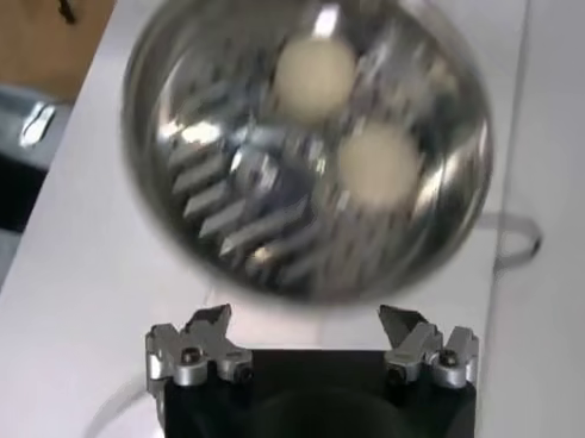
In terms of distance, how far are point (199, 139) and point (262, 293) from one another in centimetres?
15.2

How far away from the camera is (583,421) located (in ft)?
1.664

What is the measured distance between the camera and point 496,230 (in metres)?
0.543

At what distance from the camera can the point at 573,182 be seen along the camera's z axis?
0.574 meters

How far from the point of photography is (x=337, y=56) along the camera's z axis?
34.5 centimetres

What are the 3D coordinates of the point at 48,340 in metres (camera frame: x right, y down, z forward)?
(-0.278, 0.139, 0.436)

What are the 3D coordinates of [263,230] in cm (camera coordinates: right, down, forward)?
(-2.6, 1.0, 35.3)

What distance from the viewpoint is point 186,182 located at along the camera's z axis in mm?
349

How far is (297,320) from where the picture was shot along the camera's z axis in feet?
1.574

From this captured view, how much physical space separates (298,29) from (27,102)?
37.33 inches

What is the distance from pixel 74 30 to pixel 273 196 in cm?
128.8

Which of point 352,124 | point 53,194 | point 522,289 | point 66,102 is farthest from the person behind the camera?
point 66,102

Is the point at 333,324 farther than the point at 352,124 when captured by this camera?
Yes

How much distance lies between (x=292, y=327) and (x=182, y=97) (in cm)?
29.1

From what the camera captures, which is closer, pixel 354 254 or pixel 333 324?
pixel 354 254

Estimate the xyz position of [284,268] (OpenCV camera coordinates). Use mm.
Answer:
(-8, 44, 348)

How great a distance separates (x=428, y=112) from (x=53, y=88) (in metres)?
1.268

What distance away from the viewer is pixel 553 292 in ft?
1.758

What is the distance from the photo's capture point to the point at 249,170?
36.1cm

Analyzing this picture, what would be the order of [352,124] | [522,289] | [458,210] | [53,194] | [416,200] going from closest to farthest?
[458,210], [416,200], [352,124], [53,194], [522,289]

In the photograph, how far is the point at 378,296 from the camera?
0.977 feet

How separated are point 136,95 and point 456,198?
10.29 inches

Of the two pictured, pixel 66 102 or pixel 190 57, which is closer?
pixel 190 57
